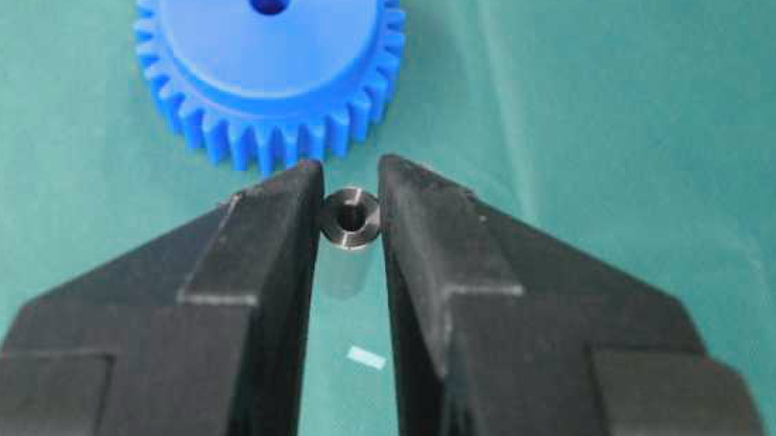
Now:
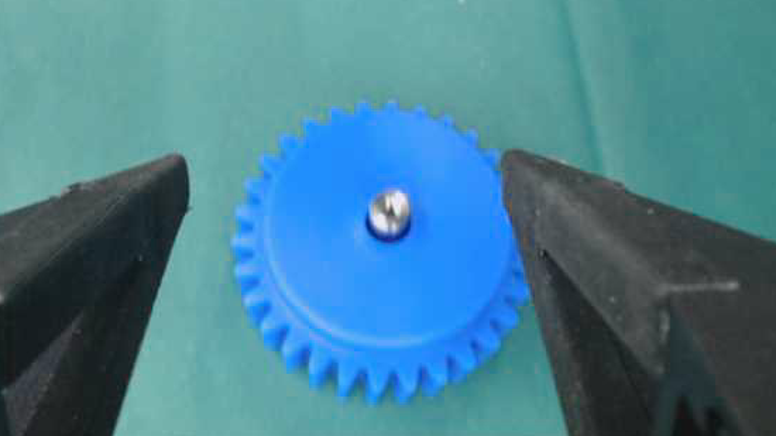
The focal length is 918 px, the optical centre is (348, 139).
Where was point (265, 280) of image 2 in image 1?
[164, 55]
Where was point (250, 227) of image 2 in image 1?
[150, 14]
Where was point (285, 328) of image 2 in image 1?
[181, 96]
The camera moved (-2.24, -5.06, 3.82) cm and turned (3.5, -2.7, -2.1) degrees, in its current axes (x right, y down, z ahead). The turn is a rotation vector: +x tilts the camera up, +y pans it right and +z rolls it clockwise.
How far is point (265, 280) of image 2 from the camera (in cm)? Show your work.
Same point in image 1: (164, 55)
Lens distortion: small
With the camera's turn undone = (164, 55) rotated by (-3.5, 2.7, 2.1) degrees = (211, 106)
Shift in y = 106 - 280 = -174 px
Pixels from centre = 106 - 139 = -33 px
Depth = (focal length * move down - pixels from centre * move ahead) / shift = (918 * (-5.06) - (-33) * 3.82) / (-174) = (-4645.08 - (-126.06)) / (-174) = -4519.02 / (-174) = 26.0 cm
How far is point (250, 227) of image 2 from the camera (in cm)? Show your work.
Same point in image 1: (150, 14)
Lens distortion: small
With the camera's turn undone = (150, 14) rotated by (-3.5, 2.7, 2.1) degrees = (200, 65)
Shift in y = 65 - 227 = -162 px
Pixels from centre = 65 - 139 = -74 px
Depth = (focal length * move down - pixels from centre * move ahead) / shift = (918 * (-5.06) - (-74) * 3.82) / (-162) = (-4645.08 - (-282.68)) / (-162) = -4362.4 / (-162) = 26.9 cm
